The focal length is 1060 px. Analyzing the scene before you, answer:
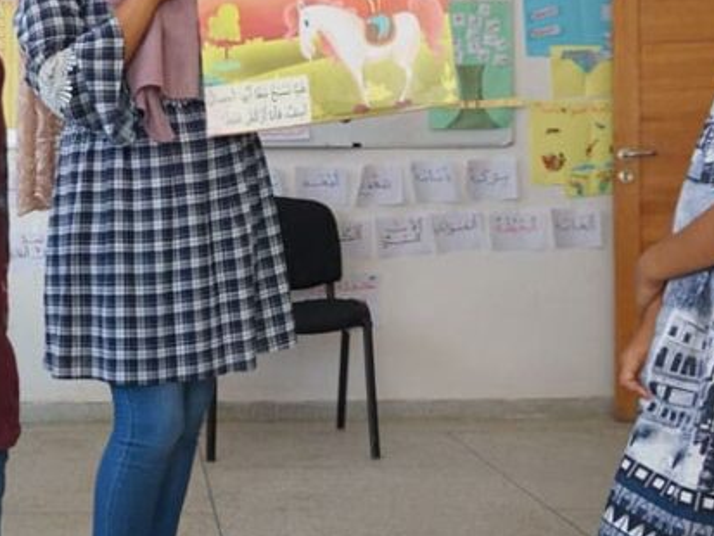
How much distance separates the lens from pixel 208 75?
1.57m

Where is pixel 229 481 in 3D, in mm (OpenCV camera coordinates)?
(-366, 609, 3038)

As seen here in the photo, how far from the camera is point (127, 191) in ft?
5.16

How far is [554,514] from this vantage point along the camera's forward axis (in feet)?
8.88

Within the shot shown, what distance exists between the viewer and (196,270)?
5.21 feet

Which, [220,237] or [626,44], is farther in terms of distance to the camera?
[626,44]

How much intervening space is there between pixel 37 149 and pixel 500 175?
2.56m

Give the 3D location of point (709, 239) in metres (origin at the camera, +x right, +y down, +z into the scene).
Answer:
(0.36, -0.03, 1.11)

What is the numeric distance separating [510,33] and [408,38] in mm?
2511

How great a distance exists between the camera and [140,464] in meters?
1.61

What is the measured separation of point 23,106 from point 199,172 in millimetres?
347

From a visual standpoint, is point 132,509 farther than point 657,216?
No

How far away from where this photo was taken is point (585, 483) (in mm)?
3049

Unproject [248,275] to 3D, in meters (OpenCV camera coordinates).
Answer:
(-0.17, 0.01, 1.66)

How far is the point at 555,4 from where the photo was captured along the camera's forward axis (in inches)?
159

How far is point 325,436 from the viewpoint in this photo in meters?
3.67

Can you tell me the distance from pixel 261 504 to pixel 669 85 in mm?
2201

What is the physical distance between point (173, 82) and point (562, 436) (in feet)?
8.28

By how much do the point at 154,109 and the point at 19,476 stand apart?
1877 mm

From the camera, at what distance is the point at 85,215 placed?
1579 millimetres

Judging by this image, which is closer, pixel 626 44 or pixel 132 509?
pixel 132 509
